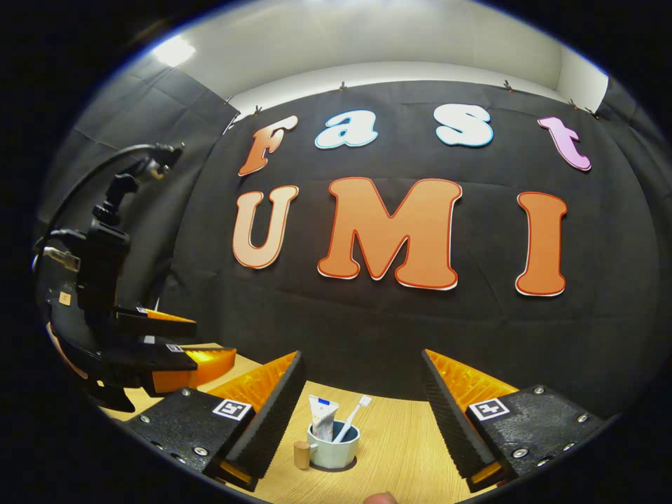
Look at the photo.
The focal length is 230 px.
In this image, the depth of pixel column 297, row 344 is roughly 582 mm.
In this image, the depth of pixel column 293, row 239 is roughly 653 mm.
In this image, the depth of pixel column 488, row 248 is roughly 426 mm.
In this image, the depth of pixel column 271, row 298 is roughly 646 mm.
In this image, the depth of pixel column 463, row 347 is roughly 409 mm.
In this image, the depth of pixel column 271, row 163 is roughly 779 mm.
